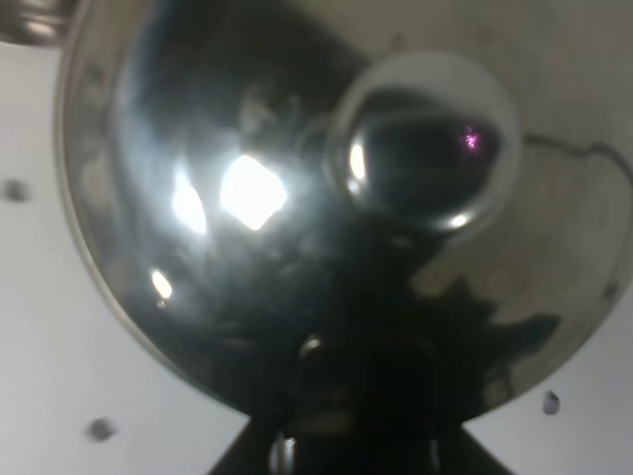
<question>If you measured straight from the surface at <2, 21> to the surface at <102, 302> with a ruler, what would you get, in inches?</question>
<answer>Approximately 4.6 inches.</answer>
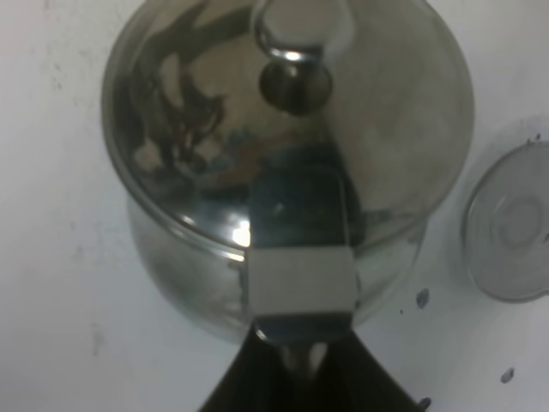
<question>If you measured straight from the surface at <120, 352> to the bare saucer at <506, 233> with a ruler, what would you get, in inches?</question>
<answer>Approximately 10.0 inches.</answer>
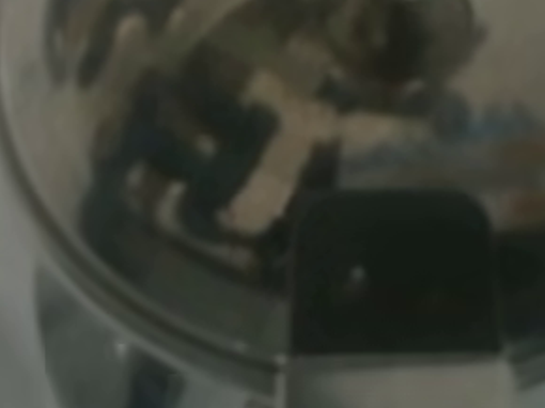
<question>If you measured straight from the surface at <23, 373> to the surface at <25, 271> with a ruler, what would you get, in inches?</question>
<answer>Approximately 0.8 inches.</answer>
